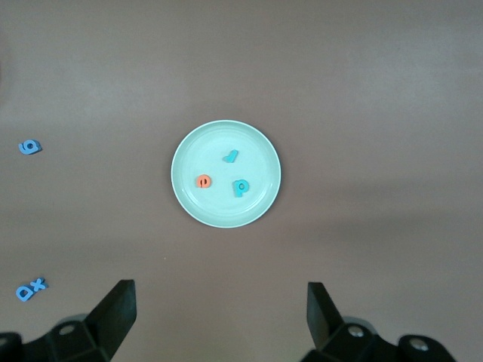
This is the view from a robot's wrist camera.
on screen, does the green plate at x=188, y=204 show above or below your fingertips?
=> above
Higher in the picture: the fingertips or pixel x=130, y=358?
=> the fingertips
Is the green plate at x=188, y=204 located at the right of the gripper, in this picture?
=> no
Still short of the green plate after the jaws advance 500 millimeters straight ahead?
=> no
